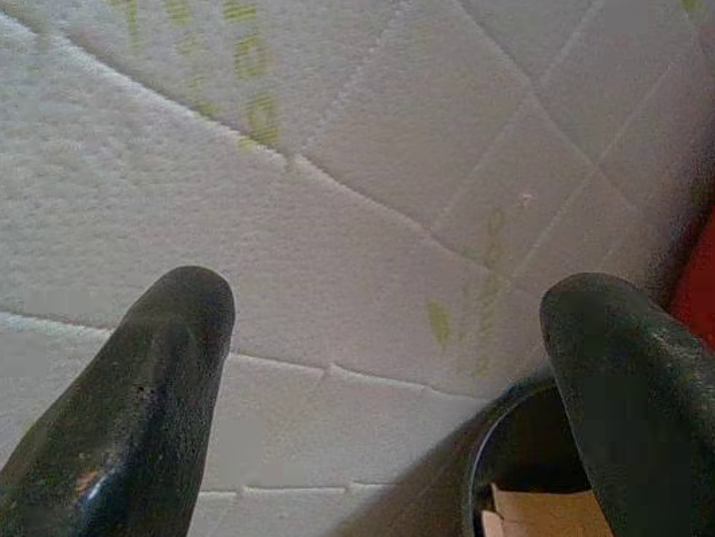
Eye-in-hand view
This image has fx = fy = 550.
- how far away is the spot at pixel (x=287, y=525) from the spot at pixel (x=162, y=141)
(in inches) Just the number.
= 13.8
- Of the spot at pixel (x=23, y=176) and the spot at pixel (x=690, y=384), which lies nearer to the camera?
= spot at pixel (x=690, y=384)
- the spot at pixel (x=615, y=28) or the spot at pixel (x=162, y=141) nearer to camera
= spot at pixel (x=162, y=141)
